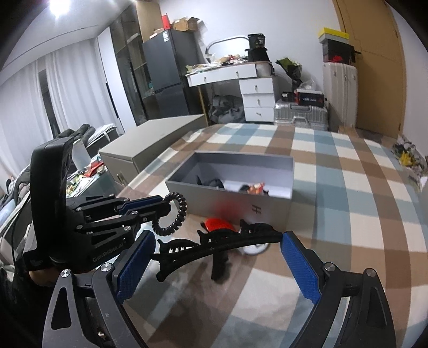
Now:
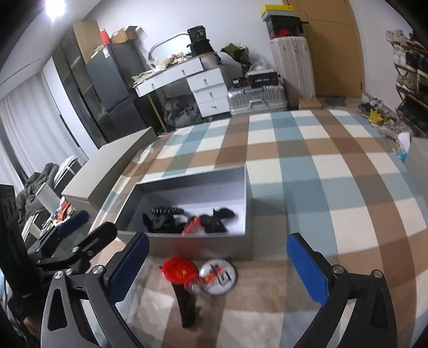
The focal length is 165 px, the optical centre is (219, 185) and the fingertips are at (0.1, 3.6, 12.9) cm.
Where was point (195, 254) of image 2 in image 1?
[238, 216]
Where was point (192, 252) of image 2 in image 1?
[237, 213]
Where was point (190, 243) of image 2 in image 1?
[240, 201]
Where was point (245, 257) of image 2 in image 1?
[279, 228]
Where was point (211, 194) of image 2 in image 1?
[259, 176]
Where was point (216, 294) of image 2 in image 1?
[249, 253]
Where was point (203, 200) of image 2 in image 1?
[250, 180]
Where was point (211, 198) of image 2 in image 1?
[258, 180]
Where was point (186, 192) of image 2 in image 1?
[237, 169]
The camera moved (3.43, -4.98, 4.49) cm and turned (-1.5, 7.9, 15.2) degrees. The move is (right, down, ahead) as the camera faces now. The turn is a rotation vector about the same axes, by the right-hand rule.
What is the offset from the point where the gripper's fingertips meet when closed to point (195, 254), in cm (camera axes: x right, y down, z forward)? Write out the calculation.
Same point in image 1: (238, 216)
Lens distortion: too large to triangulate
Estimated depth: about 18.1 cm
Right of the camera: about -2.7 cm
Down from the camera: about 8.0 cm
From the fingertips = (right, down, depth) - fingertips = (-2.7, 8.0, 18.1) - (0.1, 3.6, 12.9) = (-2.8, 4.4, 5.2) cm
Between the fingers? no
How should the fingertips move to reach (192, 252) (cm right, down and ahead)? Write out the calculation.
Same point in image 1: (237, 213)
Lens distortion: too large to triangulate
Estimated depth: about 17.7 cm
Right of the camera: about -3.0 cm
Down from the camera: about 7.6 cm
From the fingertips = (right, down, depth) - fingertips = (-3.0, 7.6, 17.7) - (0.1, 3.6, 12.9) = (-3.1, 4.0, 4.8) cm
Between the fingers? no
